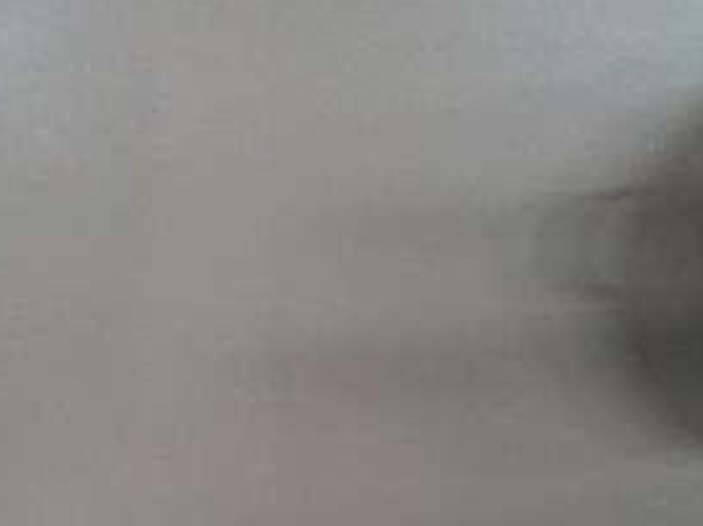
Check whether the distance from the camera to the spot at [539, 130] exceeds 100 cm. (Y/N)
N
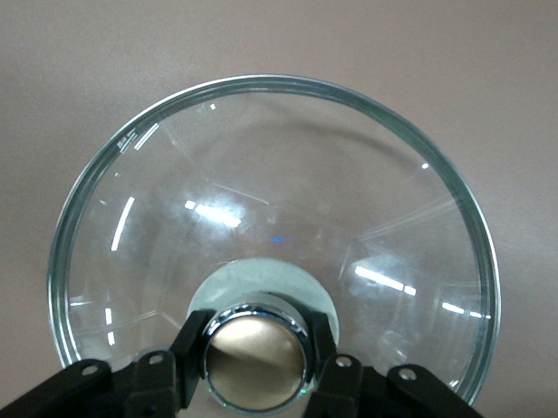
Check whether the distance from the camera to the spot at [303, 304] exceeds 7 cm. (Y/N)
Y
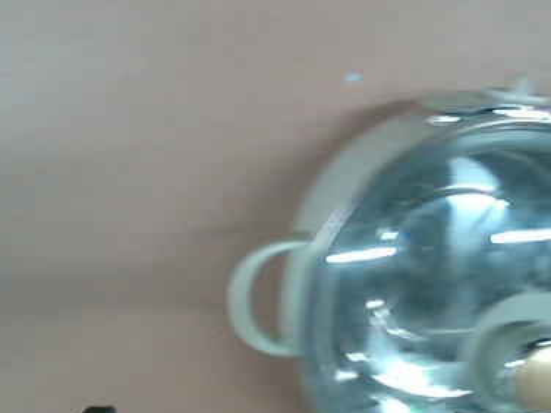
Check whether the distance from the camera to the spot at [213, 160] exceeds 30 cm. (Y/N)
Y
